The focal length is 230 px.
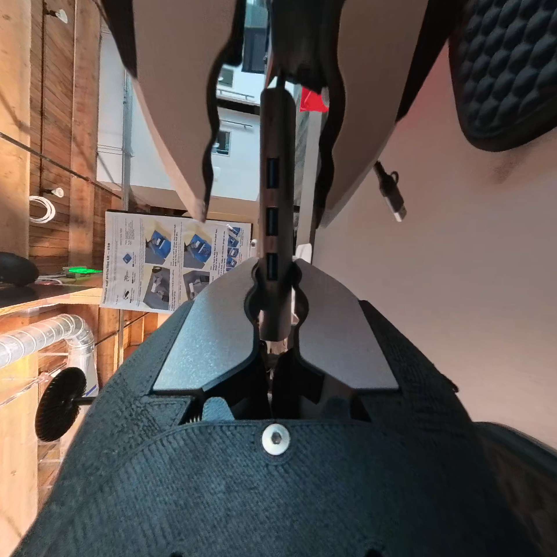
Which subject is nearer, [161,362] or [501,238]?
[161,362]

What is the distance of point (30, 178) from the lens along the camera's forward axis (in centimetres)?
290.3

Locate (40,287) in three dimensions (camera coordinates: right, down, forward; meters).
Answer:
(-2.278, 0.090, 2.237)

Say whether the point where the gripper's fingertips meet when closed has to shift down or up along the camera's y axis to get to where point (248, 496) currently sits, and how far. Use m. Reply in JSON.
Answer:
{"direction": "down", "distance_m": 0.049}

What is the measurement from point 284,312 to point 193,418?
0.061 metres

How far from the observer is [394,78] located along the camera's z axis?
3.10 inches

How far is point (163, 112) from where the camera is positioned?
78 millimetres

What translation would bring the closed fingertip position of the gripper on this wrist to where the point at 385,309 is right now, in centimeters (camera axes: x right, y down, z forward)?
(14.7, 5.2, 17.6)

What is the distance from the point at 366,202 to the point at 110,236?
0.701m

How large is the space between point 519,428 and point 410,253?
0.180 meters

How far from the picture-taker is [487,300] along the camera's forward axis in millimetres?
193

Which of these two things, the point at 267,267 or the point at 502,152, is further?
the point at 502,152

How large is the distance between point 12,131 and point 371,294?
386.3cm

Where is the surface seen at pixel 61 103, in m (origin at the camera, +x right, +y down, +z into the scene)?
(-3.053, -2.457, 3.285)

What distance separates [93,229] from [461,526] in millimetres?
5527

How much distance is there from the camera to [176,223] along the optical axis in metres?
0.658

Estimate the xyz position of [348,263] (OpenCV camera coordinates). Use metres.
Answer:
(0.129, -0.027, 0.433)

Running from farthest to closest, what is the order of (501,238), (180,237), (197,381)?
(180,237)
(501,238)
(197,381)

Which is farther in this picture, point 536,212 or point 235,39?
point 536,212

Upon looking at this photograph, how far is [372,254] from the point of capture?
14.19 inches

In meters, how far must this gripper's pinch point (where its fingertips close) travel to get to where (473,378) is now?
0.200

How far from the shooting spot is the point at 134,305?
69.0 centimetres

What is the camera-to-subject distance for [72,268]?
120.32 inches

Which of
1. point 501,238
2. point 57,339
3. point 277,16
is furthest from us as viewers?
point 57,339

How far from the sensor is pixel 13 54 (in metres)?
2.344

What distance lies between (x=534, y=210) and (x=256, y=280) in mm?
207

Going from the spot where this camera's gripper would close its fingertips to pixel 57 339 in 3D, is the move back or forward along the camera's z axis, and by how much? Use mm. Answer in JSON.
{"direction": "forward", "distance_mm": 2298}
